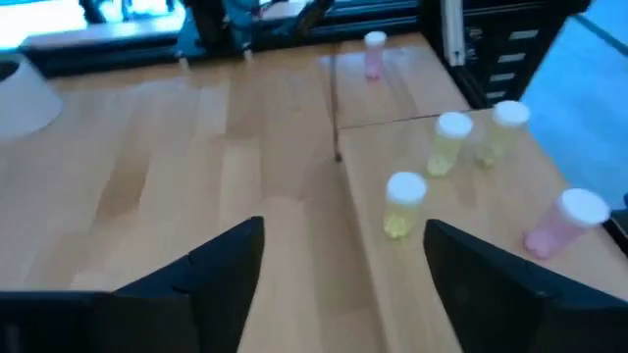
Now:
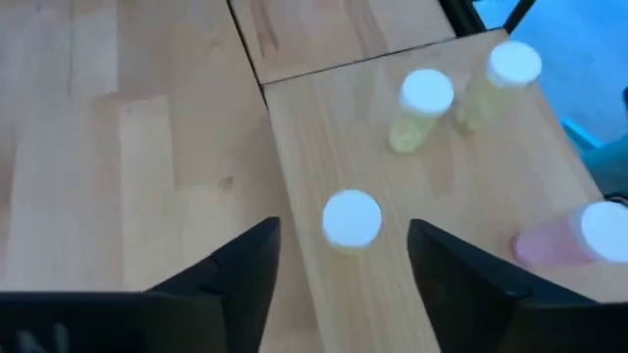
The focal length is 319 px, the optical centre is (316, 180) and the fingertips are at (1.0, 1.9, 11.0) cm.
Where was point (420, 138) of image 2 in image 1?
[450, 165]
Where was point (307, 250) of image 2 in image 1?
[367, 236]
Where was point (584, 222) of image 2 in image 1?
[564, 198]
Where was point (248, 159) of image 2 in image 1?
[317, 184]
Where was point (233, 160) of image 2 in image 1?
[305, 183]
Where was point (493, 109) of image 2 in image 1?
[502, 146]
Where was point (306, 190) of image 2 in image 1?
[366, 195]
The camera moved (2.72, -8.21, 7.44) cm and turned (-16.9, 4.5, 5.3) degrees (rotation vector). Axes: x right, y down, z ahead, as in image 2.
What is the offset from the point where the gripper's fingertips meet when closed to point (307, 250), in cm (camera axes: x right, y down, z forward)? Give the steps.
Same point in image 1: (367, 236)
Lens distortion: small
With the camera's turn undone = (367, 236) rotated by (16.9, -4.5, -5.3) degrees = (342, 137)
Disparity in y = 137 - 250 = -113 px
Pixels from centre = 137 - 180 = -43 px
Depth = (focal length · move down - pixels from centre · move ahead) / disparity = (319 · (-8.21) - (-43) · 7.44) / (-113) = (-2618.99 - (-319.92)) / (-113) = -2299.07 / (-113) = 20.3 cm
Right of the camera = (x - centre x) · depth / focal length = (307 - 316) · 20.3 / 319 = -0.6 cm
Down from the camera = (y - centre y) · depth / focal length = (250 - 180) · 20.3 / 319 = 4.5 cm
From the fingertips = (right, down, depth) - fingertips = (-0.6, 4.5, 20.3) - (1.0, 1.9, 11.0) = (-1.6, 2.6, 9.3) cm
Between the fingers? no
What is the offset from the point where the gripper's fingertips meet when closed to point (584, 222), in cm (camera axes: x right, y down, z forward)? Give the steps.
Same point in image 1: (564, 198)
Lens distortion: small
With the camera's turn undone = (564, 198) rotated by (16.9, -4.5, -5.3) degrees = (530, 82)
Disparity in y = 82 - 222 = -140 px
Pixels from centre = 82 - 180 = -98 px
Depth = (focal length · move down - pixels from centre · move ahead) / disparity = (319 · (-8.21) - (-98) · 7.44) / (-140) = (-2618.99 - (-729.12)) / (-140) = -1889.87 / (-140) = 13.5 cm
Right of the camera ≈ 11.5 cm
Down from the camera ≈ 1.8 cm
From the fingertips = (right, down, depth) - fingertips = (11.5, 1.8, 13.5) - (1.0, 1.9, 11.0) = (10.5, -0.1, 2.5) cm
Between the fingers? no
